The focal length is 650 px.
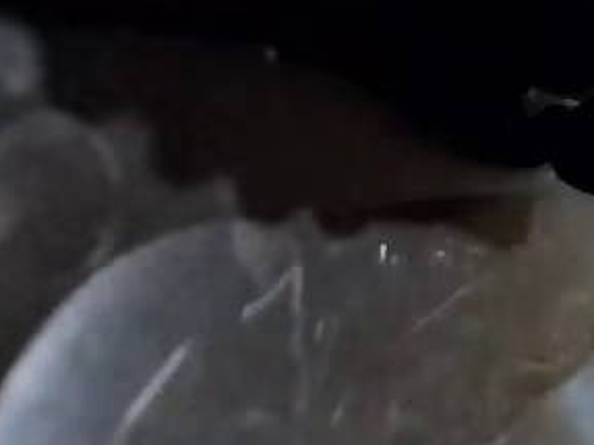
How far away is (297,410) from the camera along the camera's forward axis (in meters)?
0.089

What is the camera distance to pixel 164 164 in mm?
84

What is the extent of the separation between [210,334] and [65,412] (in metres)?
0.018

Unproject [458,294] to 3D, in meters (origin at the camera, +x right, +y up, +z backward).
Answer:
(0.027, -0.012, -0.105)

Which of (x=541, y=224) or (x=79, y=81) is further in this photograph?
(x=541, y=224)

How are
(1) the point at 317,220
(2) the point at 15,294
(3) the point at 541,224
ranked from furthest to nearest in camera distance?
(3) the point at 541,224
(1) the point at 317,220
(2) the point at 15,294

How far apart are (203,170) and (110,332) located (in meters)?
0.023

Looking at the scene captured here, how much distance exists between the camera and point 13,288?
0.238 ft

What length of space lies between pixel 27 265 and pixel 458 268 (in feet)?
0.209

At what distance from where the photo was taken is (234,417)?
0.083 meters

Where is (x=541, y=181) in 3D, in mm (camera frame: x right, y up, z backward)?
(45, 8, -115)

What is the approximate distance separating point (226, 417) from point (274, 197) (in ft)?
0.098

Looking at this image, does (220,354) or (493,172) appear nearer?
(220,354)

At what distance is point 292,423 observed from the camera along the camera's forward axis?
89 millimetres

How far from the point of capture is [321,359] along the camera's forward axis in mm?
92

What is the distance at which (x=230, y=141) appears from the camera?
88 mm

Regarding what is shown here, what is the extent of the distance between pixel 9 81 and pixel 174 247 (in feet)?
0.081

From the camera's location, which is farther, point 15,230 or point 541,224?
point 541,224

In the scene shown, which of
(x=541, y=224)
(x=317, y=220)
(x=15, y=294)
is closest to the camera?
(x=15, y=294)

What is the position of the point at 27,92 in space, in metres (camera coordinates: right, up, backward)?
(-0.028, 0.014, -0.076)

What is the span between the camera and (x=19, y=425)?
0.231 feet

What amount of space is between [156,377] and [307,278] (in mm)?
25

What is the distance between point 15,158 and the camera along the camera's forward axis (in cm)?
7.4
